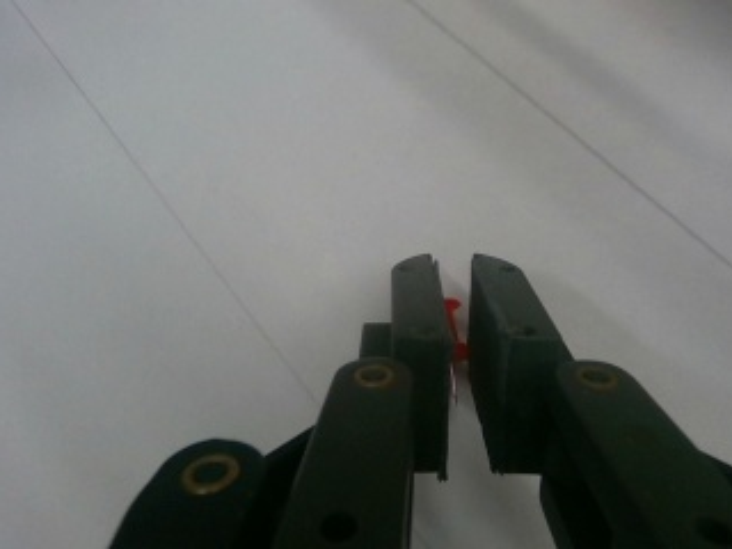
**Can you tell how far the point at <85, 408> is from the camera?**
Around 12.2 cm.

**Along the viewing direction, how far away is the point at <536, 120>?**
Around 12.9 cm.

**Depth reading at the point at <659, 330>?**
Around 10.6 cm.

**For this image, determine the depth of the point at <273, 321>.**
Around 12.2 cm.

**How far is it from the point at <85, 408> over to the point at <307, 332>?**
Around 5.5 cm.

**In the actual world, the point at <536, 120> is how far from the point at <659, 330>?**
Around 6.2 cm.

**distance camera the point at <131, 456>**
Around 11.6 cm.

